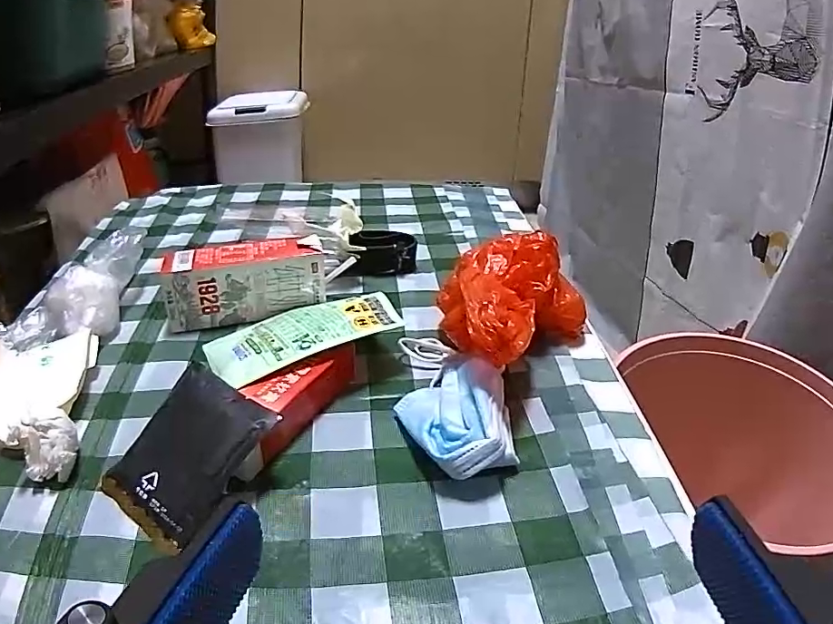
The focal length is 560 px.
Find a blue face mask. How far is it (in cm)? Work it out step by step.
Position in the image: (465, 422)
Endpoints: (404, 431), (504, 407)
Span in pixels = sqrt((504 - 404)**2 + (431 - 407)**2) = 103 px
Physical span ~ 5.3 cm
Distance = focal length * physical span / span in pixels = 560 * 5.3 / 103 = 28.8 cm
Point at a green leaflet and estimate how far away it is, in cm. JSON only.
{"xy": [298, 340], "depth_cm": 31.1}
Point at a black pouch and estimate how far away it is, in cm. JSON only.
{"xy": [184, 458], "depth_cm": 23.7}
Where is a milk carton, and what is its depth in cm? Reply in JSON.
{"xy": [239, 297], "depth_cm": 36.5}
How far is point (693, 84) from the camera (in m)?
0.662
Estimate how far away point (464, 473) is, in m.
0.258
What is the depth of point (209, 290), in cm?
35.3
